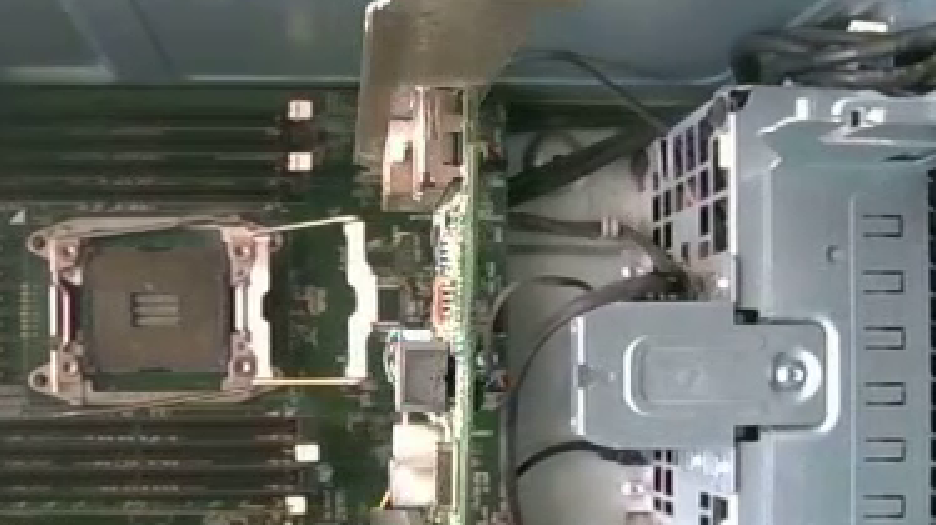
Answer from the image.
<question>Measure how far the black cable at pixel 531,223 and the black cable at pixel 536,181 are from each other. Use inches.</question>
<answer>0.7 inches</answer>
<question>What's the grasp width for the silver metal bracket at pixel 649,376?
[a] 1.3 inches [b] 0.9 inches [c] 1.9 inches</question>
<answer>[c]</answer>
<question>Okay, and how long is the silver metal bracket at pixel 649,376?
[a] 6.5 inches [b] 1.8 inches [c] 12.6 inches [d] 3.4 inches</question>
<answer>[d]</answer>
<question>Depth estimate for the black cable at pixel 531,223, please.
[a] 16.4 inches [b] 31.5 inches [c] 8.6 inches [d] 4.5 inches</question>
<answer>[a]</answer>
